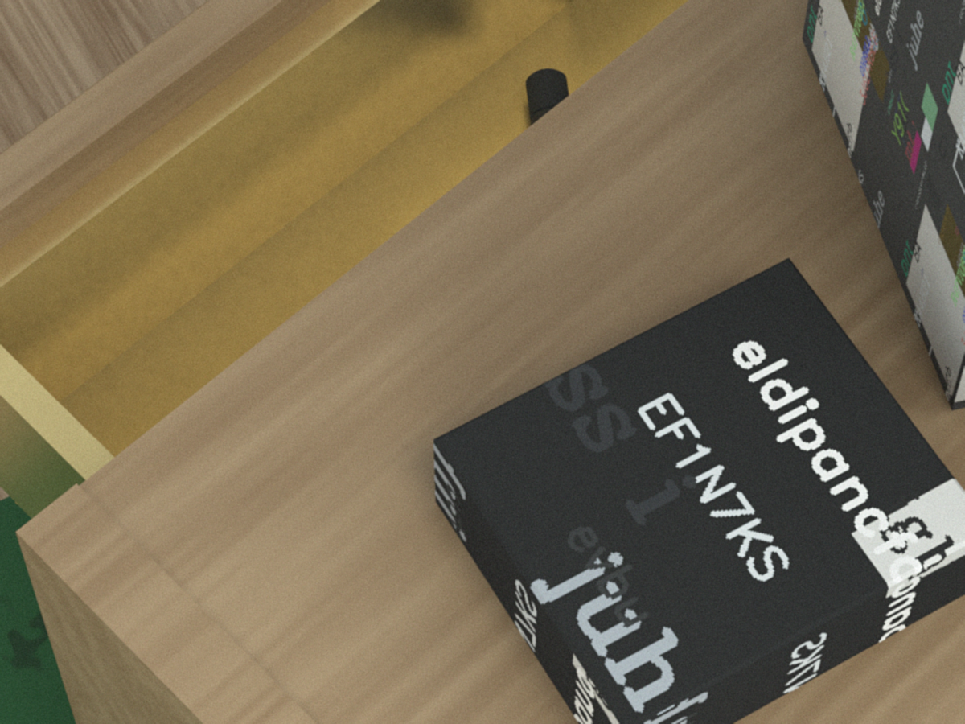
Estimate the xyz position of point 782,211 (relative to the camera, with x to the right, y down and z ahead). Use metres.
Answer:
(0.064, -0.032, 0.613)

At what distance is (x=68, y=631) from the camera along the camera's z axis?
0.60m

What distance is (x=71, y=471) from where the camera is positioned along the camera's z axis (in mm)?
621

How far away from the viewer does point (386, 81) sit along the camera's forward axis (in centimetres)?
71.0

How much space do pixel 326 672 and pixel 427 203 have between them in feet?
0.64

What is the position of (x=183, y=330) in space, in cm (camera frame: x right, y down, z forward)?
(-7.3, -0.8, 70.6)

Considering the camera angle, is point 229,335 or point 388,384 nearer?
point 388,384

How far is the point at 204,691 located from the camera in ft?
1.83

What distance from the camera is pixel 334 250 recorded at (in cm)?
71.7

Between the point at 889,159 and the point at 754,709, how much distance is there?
0.12 m

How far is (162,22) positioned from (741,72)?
4.771 ft

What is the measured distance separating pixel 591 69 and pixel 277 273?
100 millimetres

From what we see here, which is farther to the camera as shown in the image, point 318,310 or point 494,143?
point 494,143

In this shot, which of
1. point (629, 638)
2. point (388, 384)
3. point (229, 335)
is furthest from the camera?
point (229, 335)

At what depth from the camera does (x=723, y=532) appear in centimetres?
54.3

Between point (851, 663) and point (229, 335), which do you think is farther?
point (229, 335)

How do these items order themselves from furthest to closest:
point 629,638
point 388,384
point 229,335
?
point 229,335, point 388,384, point 629,638

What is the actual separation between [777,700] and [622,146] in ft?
0.43

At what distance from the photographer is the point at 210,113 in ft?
2.18

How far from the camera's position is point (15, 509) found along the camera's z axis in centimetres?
80.9

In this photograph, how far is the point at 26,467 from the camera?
2.141 feet

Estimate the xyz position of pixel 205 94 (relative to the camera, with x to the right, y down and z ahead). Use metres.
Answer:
(-0.064, -0.062, 0.667)

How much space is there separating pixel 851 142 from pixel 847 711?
129 mm
